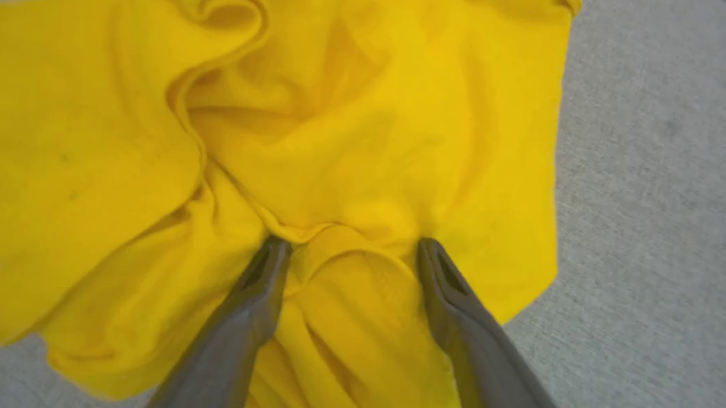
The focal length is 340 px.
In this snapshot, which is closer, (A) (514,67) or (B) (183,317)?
(B) (183,317)

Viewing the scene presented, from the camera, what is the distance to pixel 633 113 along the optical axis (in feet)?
0.47

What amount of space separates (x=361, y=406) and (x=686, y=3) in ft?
0.81

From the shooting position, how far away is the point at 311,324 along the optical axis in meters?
0.10

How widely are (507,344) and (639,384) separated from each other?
7.3cm

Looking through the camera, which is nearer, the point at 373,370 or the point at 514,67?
the point at 373,370

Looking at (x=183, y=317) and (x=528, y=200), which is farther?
(x=528, y=200)

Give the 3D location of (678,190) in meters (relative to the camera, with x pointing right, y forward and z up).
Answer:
(0.119, 0.133, 0.005)

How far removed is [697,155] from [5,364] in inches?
10.43

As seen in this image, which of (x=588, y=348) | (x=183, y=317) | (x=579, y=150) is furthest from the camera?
(x=579, y=150)

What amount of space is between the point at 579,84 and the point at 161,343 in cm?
17.9

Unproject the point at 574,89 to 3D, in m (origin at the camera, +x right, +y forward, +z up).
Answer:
(0.087, 0.146, 0.047)

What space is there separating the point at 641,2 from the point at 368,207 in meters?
0.18

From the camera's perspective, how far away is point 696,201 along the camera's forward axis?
13.2 cm

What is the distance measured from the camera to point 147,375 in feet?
0.29

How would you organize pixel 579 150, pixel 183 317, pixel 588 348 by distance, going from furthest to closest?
pixel 579 150 → pixel 588 348 → pixel 183 317

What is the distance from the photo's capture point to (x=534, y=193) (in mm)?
121

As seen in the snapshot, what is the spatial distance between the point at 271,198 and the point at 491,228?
2.79 inches

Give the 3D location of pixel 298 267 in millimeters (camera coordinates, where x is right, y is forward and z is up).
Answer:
(-20, 103, -20)

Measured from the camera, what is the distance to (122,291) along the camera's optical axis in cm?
8.6

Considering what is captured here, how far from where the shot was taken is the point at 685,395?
0.352ft

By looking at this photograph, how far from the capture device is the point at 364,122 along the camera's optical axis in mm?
101

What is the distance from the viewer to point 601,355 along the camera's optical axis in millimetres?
110
